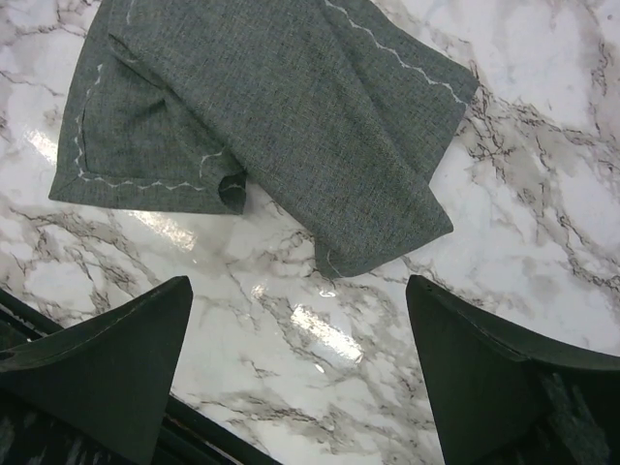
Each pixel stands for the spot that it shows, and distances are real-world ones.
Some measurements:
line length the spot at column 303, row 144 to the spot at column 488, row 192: 6.3 in
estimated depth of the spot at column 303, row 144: 10.1 in
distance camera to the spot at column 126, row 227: 11.9 in
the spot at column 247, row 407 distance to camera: 12.6 in
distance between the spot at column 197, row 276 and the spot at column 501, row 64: 11.6 in
